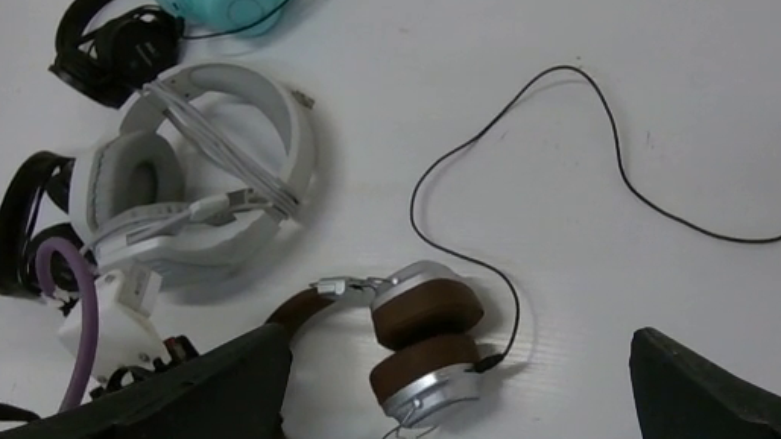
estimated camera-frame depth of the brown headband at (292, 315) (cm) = 49.5
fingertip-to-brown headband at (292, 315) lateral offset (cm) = left by 15.1
